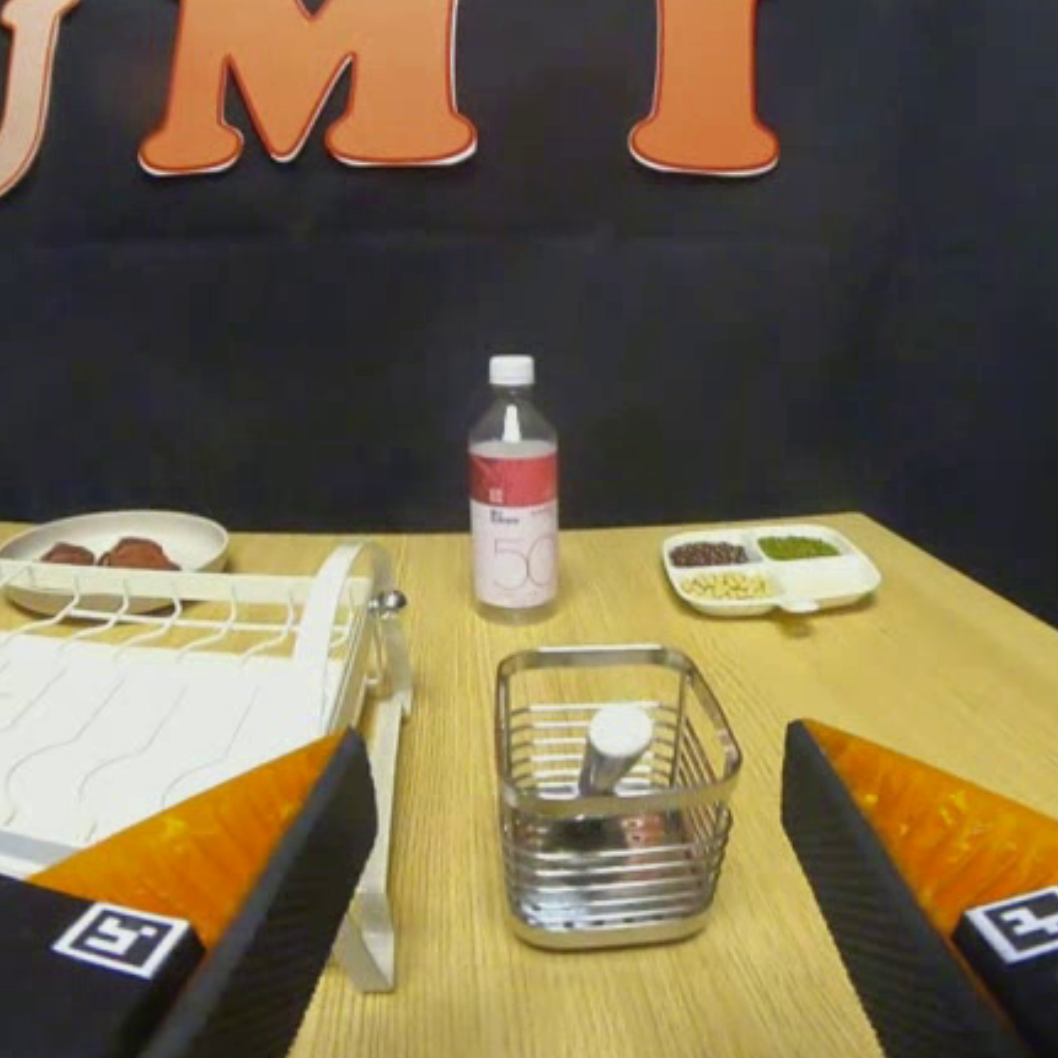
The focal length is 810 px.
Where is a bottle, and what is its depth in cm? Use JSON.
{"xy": [515, 485], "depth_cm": 47.9}
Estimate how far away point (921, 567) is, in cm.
58.7
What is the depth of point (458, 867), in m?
0.249
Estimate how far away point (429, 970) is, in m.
0.188
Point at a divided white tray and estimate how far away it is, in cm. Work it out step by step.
Position in the image: (771, 567)
Opposite edges: (665, 570), (877, 570)
Size in pixels = 877 − 665 = 212 px
Actual size ≈ 15.0 cm
Depth = focal length × actual size / size in pixels = 810 × 15.0 / 212 = 57.3 cm
